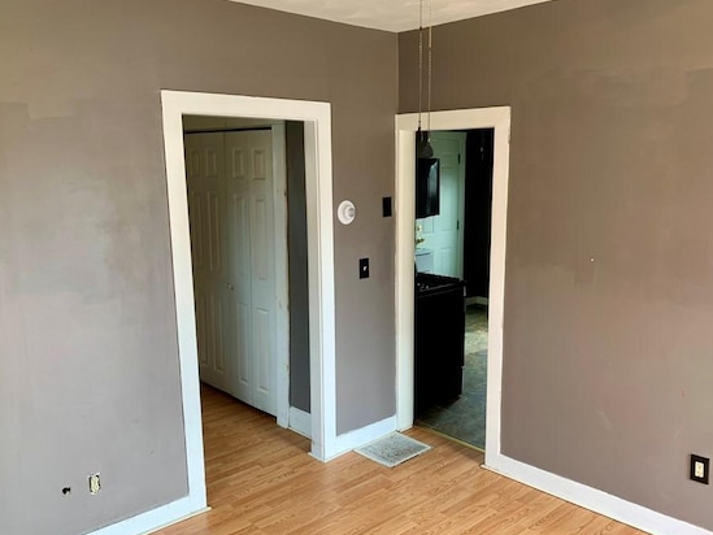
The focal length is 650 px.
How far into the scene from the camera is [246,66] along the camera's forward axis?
10.4ft

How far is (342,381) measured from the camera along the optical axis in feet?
12.6

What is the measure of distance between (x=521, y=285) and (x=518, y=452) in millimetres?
924

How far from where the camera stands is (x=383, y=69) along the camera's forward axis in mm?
3787

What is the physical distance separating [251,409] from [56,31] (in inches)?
110

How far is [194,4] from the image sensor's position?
2.96 metres

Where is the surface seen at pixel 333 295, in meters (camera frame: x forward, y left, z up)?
(3.70, 0.13, -0.16)

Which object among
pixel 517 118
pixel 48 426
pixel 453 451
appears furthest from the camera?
pixel 453 451

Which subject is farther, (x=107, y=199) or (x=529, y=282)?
(x=529, y=282)

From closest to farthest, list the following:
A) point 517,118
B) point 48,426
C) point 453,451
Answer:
point 48,426 < point 517,118 < point 453,451

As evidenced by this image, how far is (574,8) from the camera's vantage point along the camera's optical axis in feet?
9.83

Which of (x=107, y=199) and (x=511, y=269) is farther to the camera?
(x=511, y=269)

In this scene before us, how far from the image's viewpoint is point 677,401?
282cm

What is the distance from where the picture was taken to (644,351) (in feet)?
9.53

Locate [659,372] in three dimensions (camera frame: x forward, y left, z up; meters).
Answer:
(2.87, -1.36, -0.47)

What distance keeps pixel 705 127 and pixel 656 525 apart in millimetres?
1788

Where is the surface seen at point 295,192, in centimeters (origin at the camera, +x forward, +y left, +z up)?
(394, 37, 45)

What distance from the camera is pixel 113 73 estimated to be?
275 cm

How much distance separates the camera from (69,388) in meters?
2.76

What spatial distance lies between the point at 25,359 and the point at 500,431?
237 centimetres

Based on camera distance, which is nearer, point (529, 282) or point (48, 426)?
point (48, 426)

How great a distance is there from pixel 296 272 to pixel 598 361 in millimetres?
1853

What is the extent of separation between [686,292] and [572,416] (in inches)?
33.9
